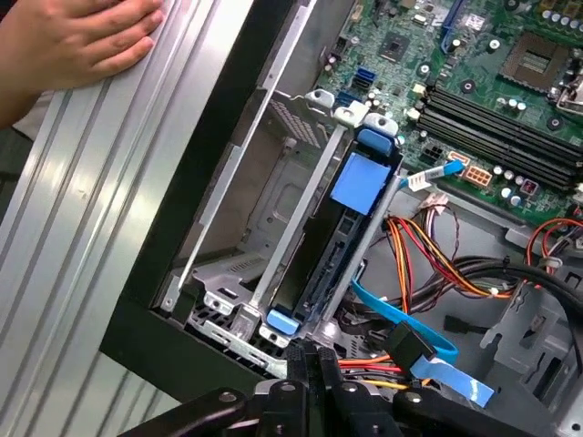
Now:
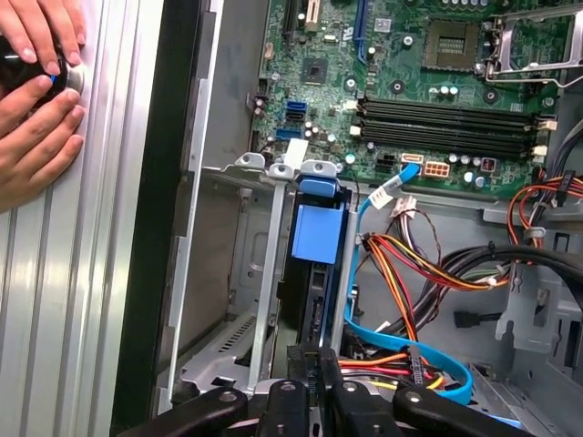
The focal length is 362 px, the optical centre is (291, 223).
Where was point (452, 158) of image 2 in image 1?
[496, 170]
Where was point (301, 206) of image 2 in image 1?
[353, 153]
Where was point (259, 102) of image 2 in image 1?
[331, 59]
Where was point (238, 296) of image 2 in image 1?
[251, 236]
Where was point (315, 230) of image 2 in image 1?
[359, 180]
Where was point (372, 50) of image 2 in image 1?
[456, 43]
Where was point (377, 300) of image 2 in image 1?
[378, 281]
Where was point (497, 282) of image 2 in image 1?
[499, 294]
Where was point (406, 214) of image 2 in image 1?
[435, 208]
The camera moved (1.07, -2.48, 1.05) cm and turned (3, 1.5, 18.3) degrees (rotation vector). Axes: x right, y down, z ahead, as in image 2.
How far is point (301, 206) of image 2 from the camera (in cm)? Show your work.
In image 1: (353, 153)
Lens distortion: small
Corrected for the turn = (353, 153) rotated by (-3, -1.5, -18.3) degrees = (321, 158)
Disparity in y = 158 − 206 = -48 px
Pixels from centre = 158 − 223 = -65 px
Depth = (focal length × move down − pixels from centre × move ahead) ÷ disparity = (362 × (-2.48) − (-65) × 1.05) ÷ (-48) = (-897.76 − (-68.25)) ÷ (-48) = -829.51 ÷ (-48) = 17.3 cm
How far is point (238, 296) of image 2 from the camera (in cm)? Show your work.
In image 1: (251, 236)
Lens distortion: small
Corrected for the turn = (251, 236) rotated by (-3, -1.5, -18.3) degrees = (251, 268)
Disparity in y = 268 − 296 = -28 px
Pixels from centre = 268 − 223 = 45 px
Depth = (focal length × move down − pixels from centre × move ahead) ÷ disparity = (362 × (-2.48) − 45 × 1.05) ÷ (-28) = (-897.76 − 47.25) ÷ (-28) = -945.01 ÷ (-28) = 33.8 cm
